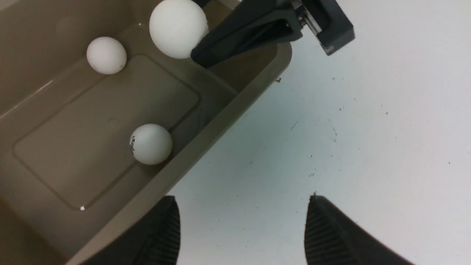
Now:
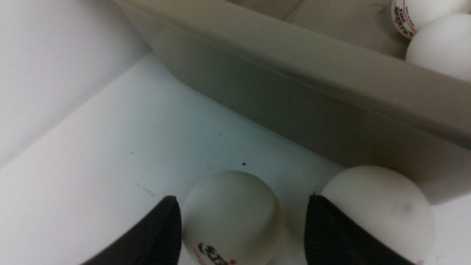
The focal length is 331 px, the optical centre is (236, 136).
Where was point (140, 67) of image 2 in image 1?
out of view
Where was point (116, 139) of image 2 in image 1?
out of view
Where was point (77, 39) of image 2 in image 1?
out of view
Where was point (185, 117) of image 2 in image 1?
out of view
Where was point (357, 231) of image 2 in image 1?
on the gripper
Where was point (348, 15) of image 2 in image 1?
[104, 110]
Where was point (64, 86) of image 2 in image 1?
out of view
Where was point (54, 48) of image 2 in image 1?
out of view
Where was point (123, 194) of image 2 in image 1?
out of view
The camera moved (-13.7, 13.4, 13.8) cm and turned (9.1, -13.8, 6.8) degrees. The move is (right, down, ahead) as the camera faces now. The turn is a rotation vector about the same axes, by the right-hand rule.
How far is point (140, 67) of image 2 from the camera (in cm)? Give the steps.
Same point in image 1: out of view, so can't triangulate
Estimated depth ≈ 24.1 cm
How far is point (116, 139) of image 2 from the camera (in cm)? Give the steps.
Same point in image 1: out of view, so can't triangulate
Estimated depth ≈ 20.3 cm
